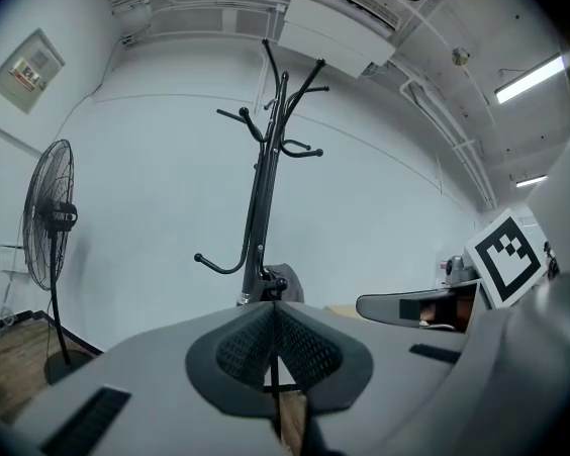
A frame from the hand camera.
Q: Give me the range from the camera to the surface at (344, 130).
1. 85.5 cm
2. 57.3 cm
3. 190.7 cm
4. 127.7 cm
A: 4
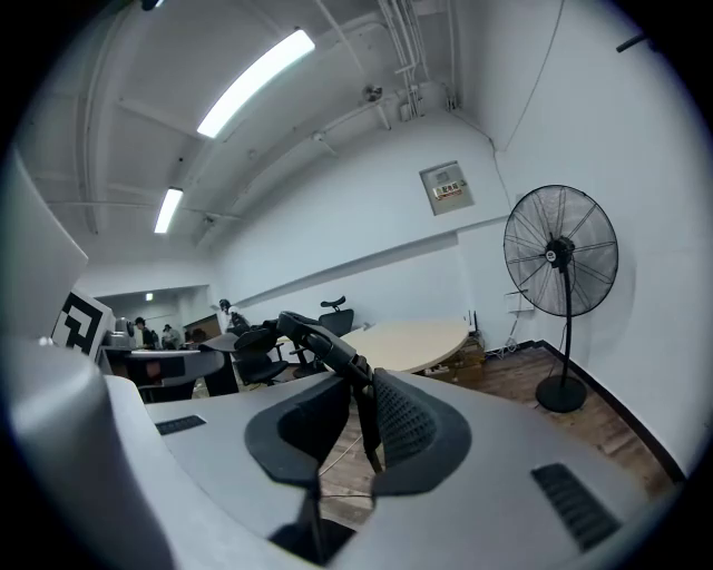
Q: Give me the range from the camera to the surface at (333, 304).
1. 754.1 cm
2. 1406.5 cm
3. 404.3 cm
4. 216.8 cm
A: 4
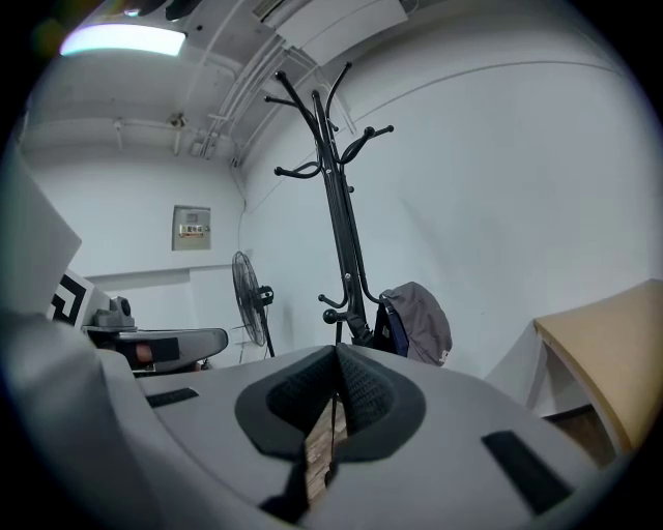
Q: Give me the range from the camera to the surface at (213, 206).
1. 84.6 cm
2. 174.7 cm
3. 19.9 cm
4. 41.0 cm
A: 2
